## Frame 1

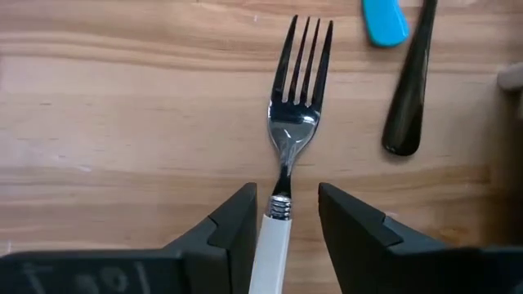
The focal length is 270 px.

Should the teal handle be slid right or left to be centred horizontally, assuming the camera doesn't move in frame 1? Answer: left
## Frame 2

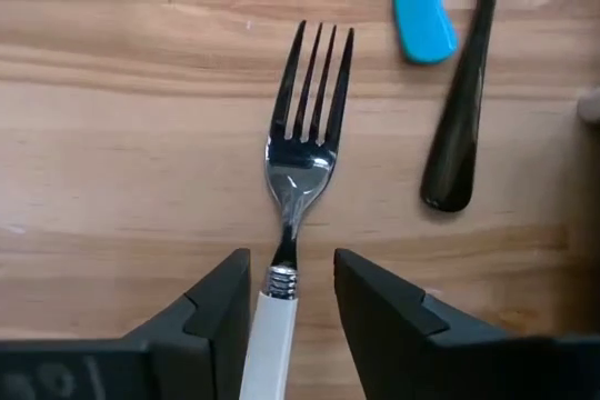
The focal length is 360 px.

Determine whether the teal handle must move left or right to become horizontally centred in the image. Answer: left
